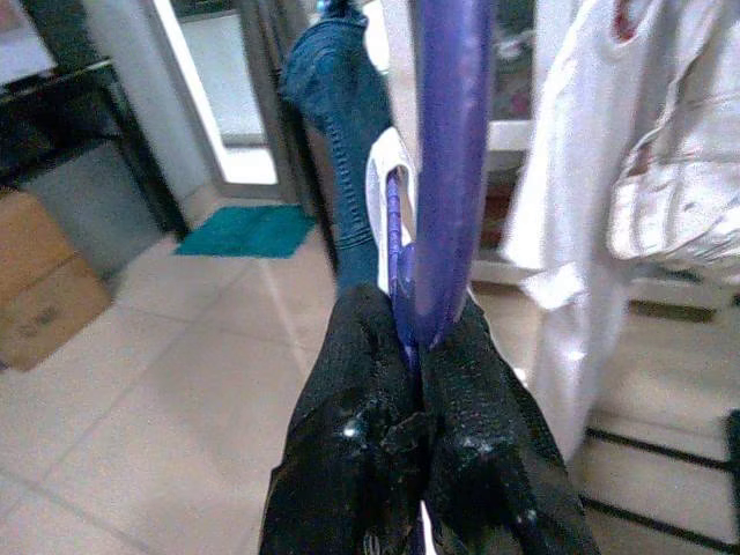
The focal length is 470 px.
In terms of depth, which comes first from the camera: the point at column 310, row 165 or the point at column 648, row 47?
The point at column 648, row 47
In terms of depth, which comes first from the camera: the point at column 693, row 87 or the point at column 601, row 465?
The point at column 693, row 87
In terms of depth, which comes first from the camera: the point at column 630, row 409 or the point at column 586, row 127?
The point at column 586, row 127
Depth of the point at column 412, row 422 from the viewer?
6.2 cm
